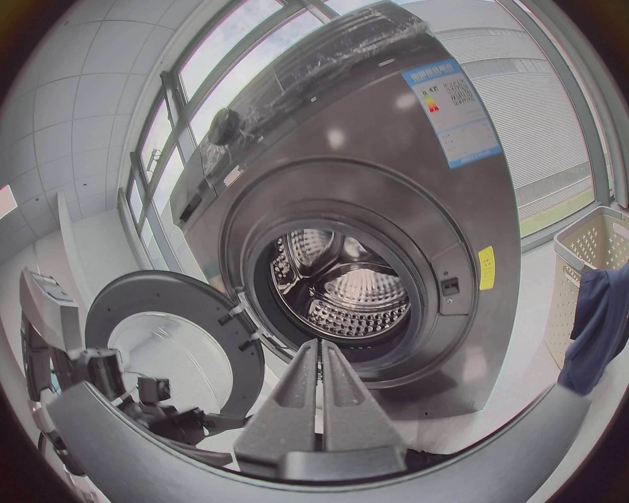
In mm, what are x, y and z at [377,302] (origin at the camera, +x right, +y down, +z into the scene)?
(217, 175, 558)

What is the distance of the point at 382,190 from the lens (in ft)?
0.56

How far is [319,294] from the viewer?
645mm

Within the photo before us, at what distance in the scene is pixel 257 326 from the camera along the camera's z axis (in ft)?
1.24

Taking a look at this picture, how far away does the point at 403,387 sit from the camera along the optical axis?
267 mm

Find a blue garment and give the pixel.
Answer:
[600, 321]

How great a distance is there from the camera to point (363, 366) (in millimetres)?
286

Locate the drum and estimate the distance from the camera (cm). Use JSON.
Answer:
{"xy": [347, 288], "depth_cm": 59.1}

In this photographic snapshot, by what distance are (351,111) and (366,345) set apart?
41.2 centimetres

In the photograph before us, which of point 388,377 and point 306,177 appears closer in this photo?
point 306,177

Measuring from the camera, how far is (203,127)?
3.622ft

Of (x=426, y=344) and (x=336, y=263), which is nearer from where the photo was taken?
(x=426, y=344)

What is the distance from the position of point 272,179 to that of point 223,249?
0.604ft

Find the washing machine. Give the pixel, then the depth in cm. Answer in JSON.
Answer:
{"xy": [368, 152], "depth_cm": 15.5}

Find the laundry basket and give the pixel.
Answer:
[592,246]

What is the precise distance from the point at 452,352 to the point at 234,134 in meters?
0.46

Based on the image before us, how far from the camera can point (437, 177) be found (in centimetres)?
13.7

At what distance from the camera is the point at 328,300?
628 millimetres

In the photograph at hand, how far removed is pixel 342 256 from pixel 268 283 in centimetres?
25.8

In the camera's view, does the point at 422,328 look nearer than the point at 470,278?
No

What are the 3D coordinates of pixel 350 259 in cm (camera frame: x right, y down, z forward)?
(11.3, 2.5, 53.3)
